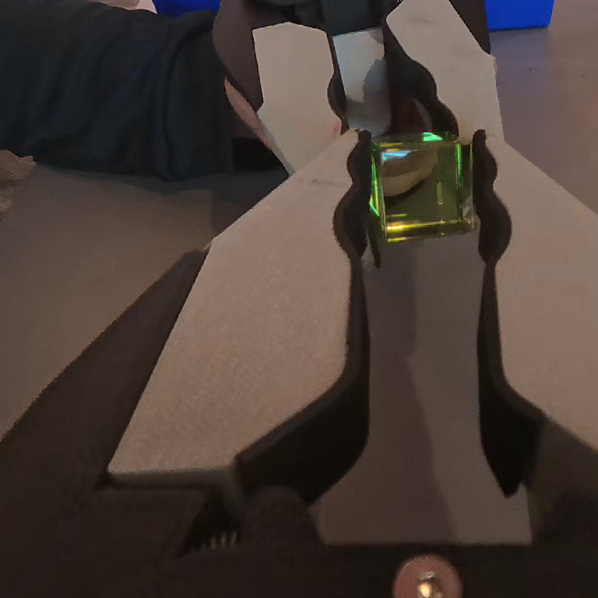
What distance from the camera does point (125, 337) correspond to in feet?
0.287

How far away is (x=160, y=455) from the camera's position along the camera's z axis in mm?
73

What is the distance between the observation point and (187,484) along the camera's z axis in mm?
71

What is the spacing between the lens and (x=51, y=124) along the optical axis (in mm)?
354

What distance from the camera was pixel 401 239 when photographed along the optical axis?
150 mm

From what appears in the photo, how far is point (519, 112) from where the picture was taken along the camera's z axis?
31.9cm

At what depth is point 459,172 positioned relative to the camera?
0.138m

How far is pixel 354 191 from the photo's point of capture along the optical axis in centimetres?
10.7
